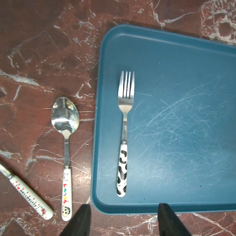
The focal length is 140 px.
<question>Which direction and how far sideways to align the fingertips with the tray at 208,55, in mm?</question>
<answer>135 to the right</answer>
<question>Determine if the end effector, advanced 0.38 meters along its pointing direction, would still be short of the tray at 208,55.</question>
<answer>no</answer>
